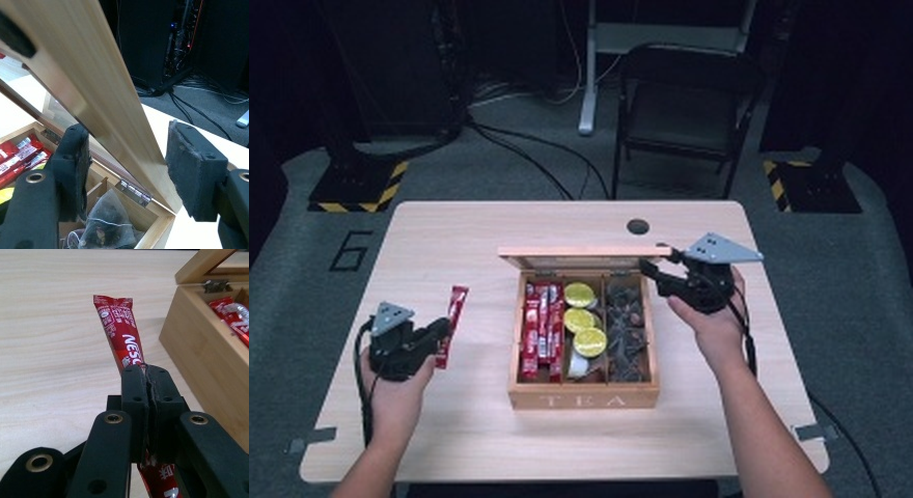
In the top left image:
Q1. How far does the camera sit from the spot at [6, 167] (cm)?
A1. Maybe 25.5 cm.

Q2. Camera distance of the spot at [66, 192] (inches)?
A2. The depth is 2.9 in.

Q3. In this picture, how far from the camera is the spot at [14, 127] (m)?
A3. Estimated at 0.426 m.

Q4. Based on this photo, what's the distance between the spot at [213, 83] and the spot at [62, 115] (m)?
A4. I get 2.038 m.

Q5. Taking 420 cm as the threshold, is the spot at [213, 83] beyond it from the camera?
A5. no

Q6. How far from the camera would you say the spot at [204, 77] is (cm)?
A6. 213.3 cm or so.

